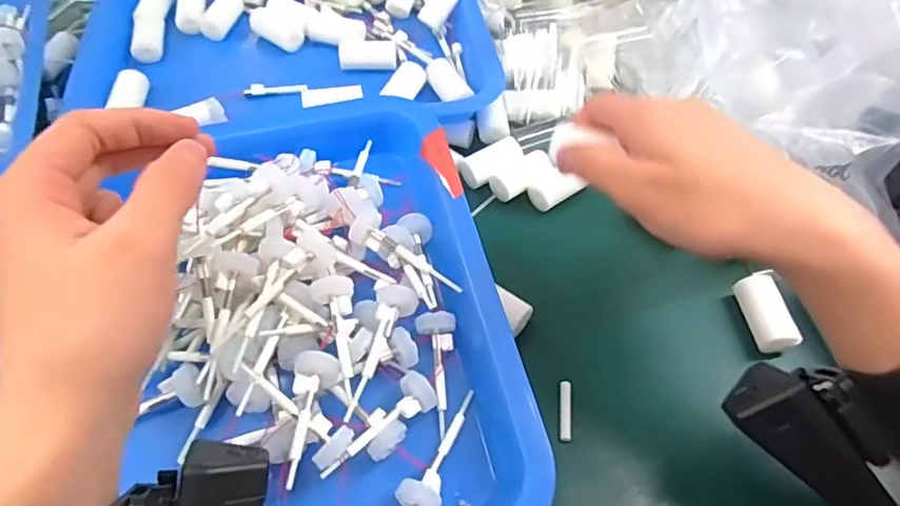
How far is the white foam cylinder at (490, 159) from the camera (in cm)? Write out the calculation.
Endpoints: (462, 177), (520, 145)
Physical span ≈ 4.4 cm
Span in pixels = sqrt((520 - 462)^2 + (177 - 145)^2) = 66 px
Focal length ≈ 590 px
Depth = focal length * physical span / span in pixels = 590 * 4.4 / 66 = 39.3 cm
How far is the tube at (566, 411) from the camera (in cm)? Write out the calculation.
Endpoints: (565, 380), (565, 442)
Physical span ≈ 3.2 cm
Span in pixels = 442 - 380 = 62 px
Depth = focal length * physical span / span in pixels = 590 * 3.2 / 62 = 30.5 cm
